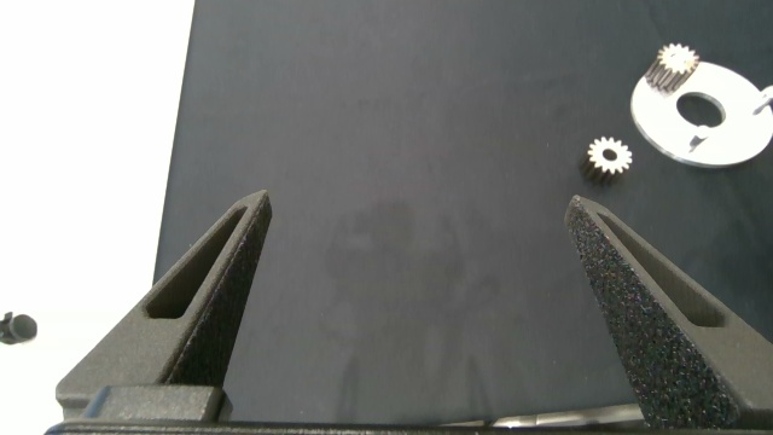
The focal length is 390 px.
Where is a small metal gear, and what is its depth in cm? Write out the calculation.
Position in the image: (678, 61)
Endpoints: (658, 54), (684, 80)
Size in the image = sqrt((684 - 658)**2 + (80 - 54)**2) = 37 px
Actual size ~ 3.9 cm
Distance from the camera = focal length * actual size / size in the image = 390 * 3.9 / 37 = 41.1 cm
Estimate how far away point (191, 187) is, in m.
0.438
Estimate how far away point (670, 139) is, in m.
0.418
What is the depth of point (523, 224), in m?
0.396
